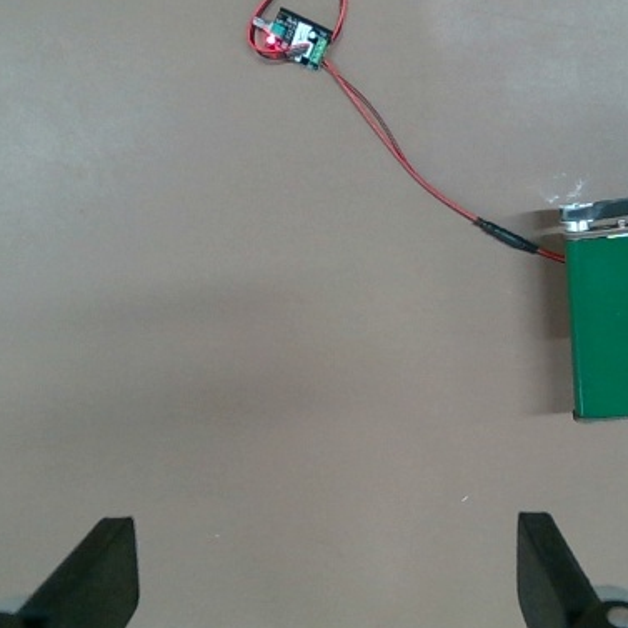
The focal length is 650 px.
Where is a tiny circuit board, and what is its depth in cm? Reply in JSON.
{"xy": [302, 37], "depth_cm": 54.0}
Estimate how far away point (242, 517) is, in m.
0.637
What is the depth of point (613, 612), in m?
0.107
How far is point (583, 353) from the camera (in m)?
0.520
